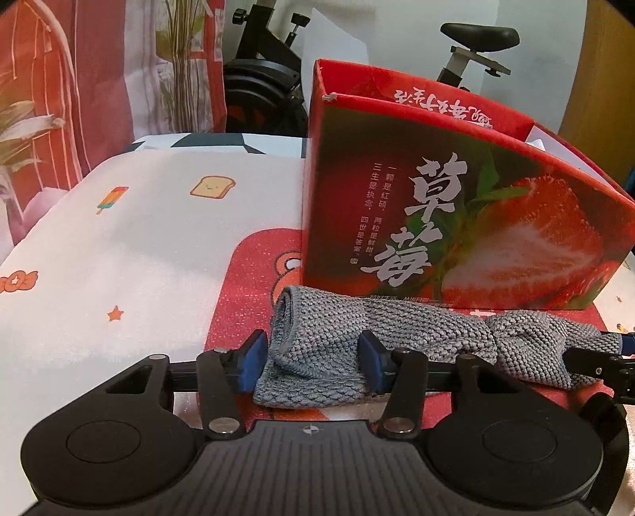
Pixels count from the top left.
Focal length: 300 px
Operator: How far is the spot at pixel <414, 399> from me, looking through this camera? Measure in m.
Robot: 0.071 m, roughly.
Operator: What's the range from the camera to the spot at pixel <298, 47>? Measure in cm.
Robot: I'd estimate 68.7 cm.
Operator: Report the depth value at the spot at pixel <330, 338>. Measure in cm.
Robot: Estimated at 13.9 cm.
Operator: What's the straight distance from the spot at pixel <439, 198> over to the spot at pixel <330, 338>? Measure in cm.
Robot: About 8.8 cm, straight-line.
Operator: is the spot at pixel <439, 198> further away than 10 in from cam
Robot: no
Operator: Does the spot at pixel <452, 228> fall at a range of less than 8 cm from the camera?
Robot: no
